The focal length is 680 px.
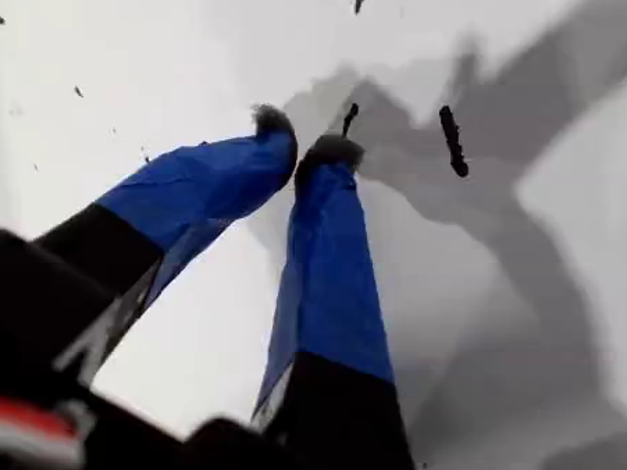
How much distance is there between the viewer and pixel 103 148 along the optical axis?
9.18 inches

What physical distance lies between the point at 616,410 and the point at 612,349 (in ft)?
0.05

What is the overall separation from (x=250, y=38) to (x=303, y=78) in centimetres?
2.0

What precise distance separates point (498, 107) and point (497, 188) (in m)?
0.02

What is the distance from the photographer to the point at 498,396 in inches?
7.24

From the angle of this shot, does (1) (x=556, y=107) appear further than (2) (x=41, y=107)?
No

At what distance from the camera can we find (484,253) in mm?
174

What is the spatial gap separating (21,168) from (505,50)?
0.19 meters

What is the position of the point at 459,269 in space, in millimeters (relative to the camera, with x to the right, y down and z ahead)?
(38, 9, 179)

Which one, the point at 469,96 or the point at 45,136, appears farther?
the point at 45,136

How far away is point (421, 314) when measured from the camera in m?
0.19

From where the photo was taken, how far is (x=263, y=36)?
7.43 inches

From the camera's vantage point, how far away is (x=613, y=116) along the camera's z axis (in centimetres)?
15.0

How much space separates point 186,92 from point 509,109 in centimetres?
9.8

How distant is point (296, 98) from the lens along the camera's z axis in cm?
18.9

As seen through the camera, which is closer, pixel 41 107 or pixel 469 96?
pixel 469 96

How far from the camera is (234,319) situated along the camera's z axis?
0.23 meters

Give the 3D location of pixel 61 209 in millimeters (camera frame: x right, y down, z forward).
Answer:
(-94, -10, 254)

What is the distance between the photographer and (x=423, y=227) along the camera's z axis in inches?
7.11

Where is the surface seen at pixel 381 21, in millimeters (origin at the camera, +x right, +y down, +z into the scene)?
(17, -54, 170)
